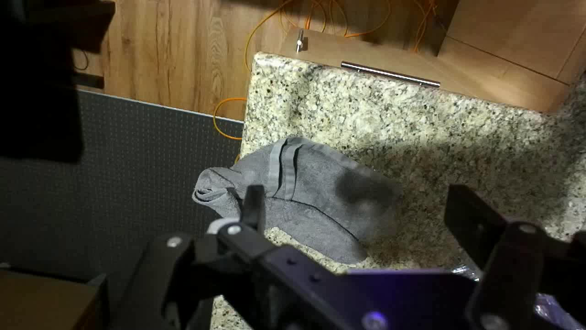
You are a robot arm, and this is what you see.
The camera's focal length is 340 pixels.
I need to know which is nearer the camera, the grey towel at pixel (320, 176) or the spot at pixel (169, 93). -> The grey towel at pixel (320, 176), I think.
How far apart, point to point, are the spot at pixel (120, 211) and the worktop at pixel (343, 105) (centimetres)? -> Around 158.5 cm.
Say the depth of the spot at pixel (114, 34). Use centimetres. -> Maybe 143.2 cm.
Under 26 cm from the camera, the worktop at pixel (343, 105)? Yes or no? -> No.
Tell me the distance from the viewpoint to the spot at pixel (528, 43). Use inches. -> I'd estimate 29.9 in.
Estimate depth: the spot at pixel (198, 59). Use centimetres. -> Its depth is about 146.6 cm.
